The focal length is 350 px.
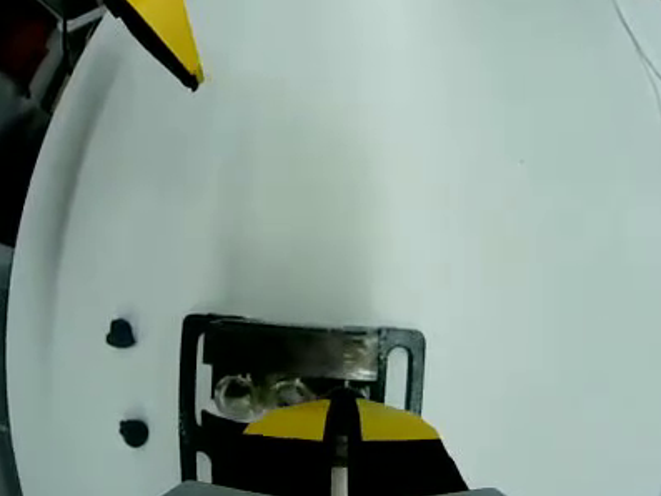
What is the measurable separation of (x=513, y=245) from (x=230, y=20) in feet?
0.911

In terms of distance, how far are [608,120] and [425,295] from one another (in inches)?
8.98

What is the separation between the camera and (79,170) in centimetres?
21.8

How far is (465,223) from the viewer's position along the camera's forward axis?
20.2 cm

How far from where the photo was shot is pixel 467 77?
22.5cm

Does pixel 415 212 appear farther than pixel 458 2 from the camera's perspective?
No

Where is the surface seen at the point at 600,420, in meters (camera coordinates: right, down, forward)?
(0.186, 0.123, 0.170)

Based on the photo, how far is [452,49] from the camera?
231 millimetres

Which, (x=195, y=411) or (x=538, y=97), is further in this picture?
(x=538, y=97)

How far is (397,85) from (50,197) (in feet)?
0.916

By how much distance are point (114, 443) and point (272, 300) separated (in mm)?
152

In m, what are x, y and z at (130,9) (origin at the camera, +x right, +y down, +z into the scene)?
(-0.059, -0.069, 0.074)

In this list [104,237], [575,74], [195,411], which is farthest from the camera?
[575,74]

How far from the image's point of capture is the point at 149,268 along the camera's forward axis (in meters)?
0.200

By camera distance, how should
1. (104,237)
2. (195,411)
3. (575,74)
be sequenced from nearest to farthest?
(195,411) → (104,237) → (575,74)

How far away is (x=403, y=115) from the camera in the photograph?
218 mm

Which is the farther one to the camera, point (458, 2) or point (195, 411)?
point (458, 2)

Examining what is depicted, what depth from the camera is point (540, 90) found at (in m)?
0.223

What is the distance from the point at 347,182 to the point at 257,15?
0.568ft

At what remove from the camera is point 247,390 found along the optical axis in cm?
14.1

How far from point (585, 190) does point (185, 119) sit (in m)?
0.291

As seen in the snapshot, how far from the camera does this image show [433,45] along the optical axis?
0.761 feet

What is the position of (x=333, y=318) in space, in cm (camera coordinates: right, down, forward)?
(0.2, 3.9, 19.2)
